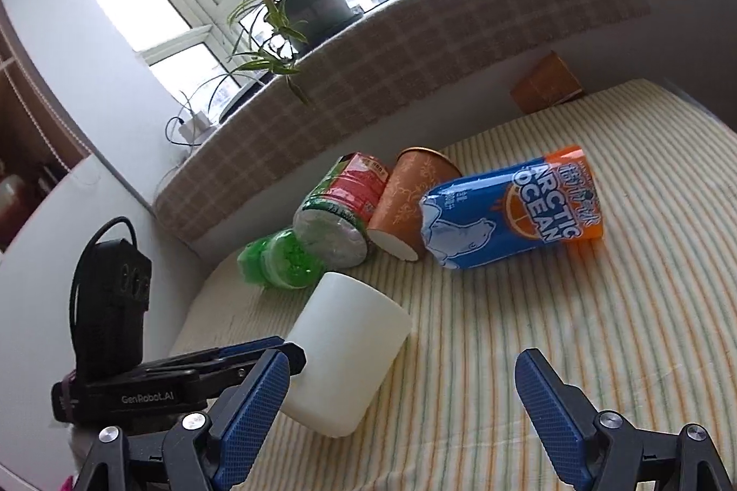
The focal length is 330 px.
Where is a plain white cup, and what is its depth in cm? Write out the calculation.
Position in the image: (350, 331)
Edges: (291, 330), (382, 380)
Apparent size = sqrt((382 - 291)^2 + (380 - 330)^2) = 104 px
Real size ≈ 6.7 cm
Depth = focal length * real size / apparent size = 330 * 6.7 / 104 = 21.3 cm
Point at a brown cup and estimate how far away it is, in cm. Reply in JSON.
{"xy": [422, 168], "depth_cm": 27.2}
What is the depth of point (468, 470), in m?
0.157
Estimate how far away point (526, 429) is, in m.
0.157
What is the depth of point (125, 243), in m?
0.151
